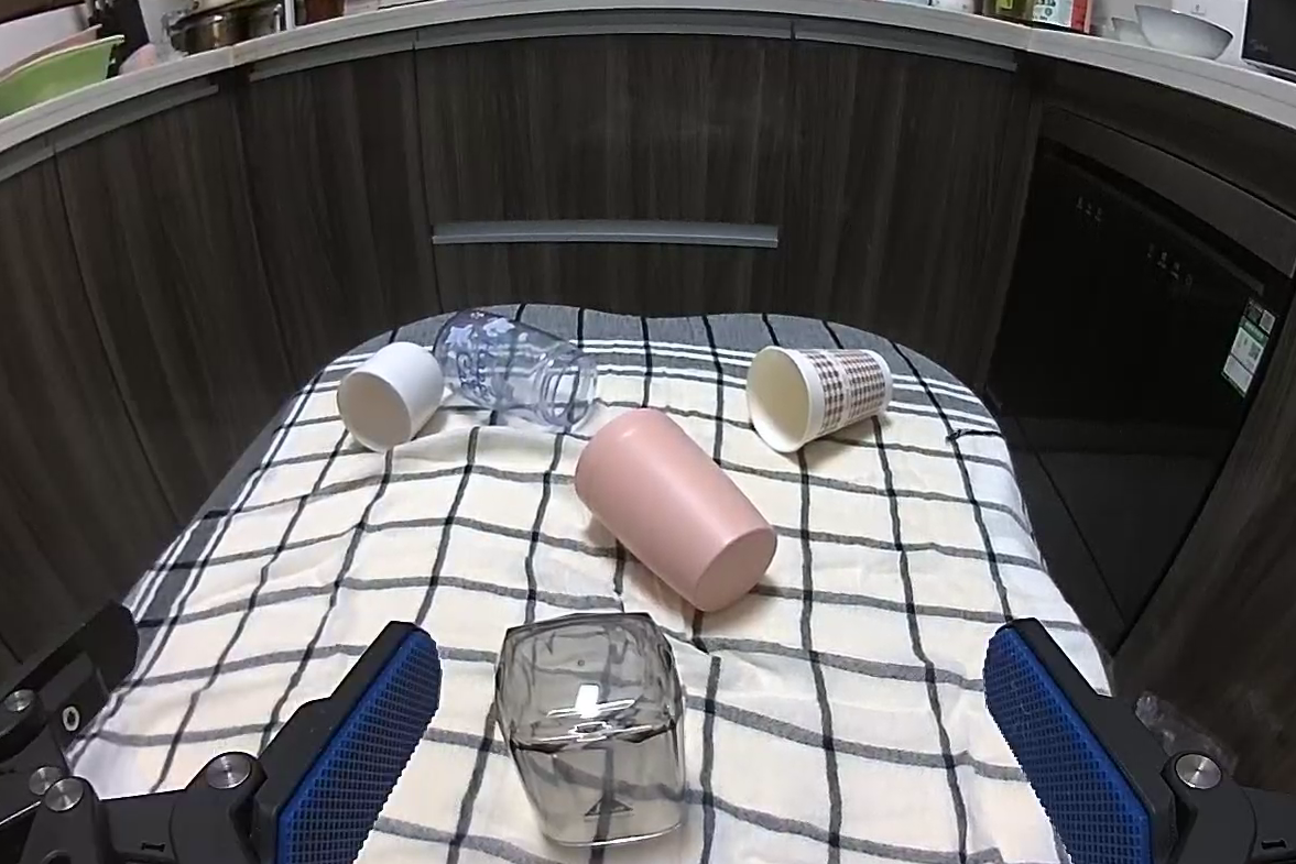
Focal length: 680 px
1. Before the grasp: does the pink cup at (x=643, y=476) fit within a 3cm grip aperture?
No
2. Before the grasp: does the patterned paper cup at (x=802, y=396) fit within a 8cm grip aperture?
Yes
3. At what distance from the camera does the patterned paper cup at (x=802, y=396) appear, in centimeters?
Maybe 45.4cm.
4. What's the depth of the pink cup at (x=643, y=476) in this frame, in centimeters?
The camera is 36.3cm from the pink cup at (x=643, y=476).
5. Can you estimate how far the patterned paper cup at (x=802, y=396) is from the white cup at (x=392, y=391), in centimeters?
Best guess: 28.2cm.
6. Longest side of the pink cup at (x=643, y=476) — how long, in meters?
0.120m end to end.
